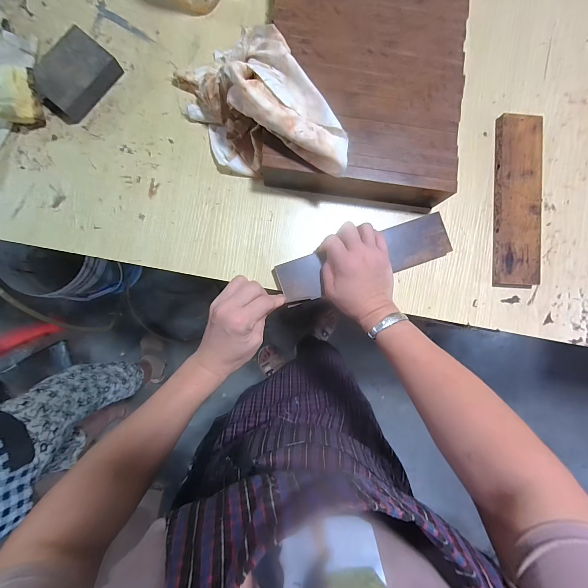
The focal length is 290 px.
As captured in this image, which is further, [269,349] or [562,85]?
[269,349]

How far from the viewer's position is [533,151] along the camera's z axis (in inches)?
16.65

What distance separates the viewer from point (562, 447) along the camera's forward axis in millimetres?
1361

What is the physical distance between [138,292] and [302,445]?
108.7 cm

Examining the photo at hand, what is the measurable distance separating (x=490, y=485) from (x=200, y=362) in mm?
300

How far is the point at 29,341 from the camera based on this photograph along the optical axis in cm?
127.3

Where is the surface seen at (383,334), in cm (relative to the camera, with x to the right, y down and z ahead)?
(10.8, 4.8, 34.5)

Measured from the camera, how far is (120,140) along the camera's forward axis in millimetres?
401

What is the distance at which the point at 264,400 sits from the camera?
0.608 meters

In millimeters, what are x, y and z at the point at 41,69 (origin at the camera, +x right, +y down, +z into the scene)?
(-323, -288, 366)

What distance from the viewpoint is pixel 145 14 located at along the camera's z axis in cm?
41.1

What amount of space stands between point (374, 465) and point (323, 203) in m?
0.361

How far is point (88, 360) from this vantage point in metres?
1.270

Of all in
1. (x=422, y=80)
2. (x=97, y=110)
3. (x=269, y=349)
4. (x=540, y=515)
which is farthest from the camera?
(x=269, y=349)

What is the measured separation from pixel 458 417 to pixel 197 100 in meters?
0.503

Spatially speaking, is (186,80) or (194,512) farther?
(186,80)

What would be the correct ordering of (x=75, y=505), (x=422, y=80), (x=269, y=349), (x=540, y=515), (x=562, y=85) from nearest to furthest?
1. (x=540, y=515)
2. (x=75, y=505)
3. (x=422, y=80)
4. (x=562, y=85)
5. (x=269, y=349)

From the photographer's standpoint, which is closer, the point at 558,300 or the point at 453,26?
the point at 453,26

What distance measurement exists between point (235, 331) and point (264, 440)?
6.59 inches

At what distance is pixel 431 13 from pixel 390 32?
2.48 inches

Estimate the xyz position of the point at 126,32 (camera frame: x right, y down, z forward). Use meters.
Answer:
(-0.239, -0.373, 0.408)

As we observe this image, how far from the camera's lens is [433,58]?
369mm

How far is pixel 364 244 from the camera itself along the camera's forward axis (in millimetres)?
368
